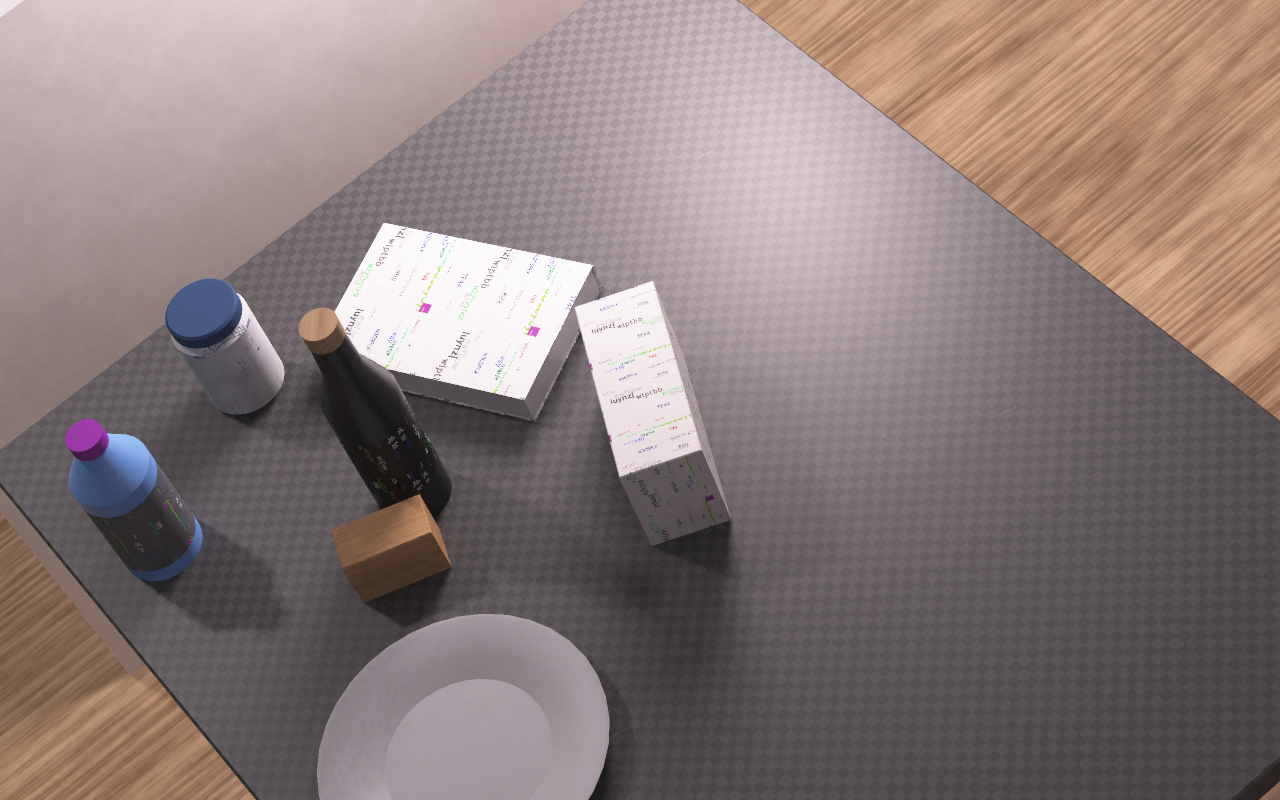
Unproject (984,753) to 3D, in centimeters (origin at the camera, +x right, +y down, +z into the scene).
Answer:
(24.2, 24.9, 207.0)

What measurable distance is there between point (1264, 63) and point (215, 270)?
1174 millimetres

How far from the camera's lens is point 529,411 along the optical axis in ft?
7.64

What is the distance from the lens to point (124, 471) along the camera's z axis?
2.25 meters

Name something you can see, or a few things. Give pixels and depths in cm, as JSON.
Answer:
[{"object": "block", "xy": [391, 548], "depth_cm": 223.6}, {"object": "jar", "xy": [224, 346], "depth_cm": 234.1}]

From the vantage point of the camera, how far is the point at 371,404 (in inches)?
86.25

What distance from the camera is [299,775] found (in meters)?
2.20

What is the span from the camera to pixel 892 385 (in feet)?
7.44

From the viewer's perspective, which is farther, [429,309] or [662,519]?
[429,309]

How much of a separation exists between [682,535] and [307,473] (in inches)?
12.93

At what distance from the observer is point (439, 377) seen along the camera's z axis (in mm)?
2346

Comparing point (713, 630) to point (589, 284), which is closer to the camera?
point (713, 630)

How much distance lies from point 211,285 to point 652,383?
39.2 cm

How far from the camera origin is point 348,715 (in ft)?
7.23

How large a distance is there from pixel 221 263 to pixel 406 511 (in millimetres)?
678

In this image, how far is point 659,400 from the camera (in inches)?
86.37

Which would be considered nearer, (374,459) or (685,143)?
(374,459)

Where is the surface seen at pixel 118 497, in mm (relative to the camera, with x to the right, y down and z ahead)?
(-399, 75, 2250)
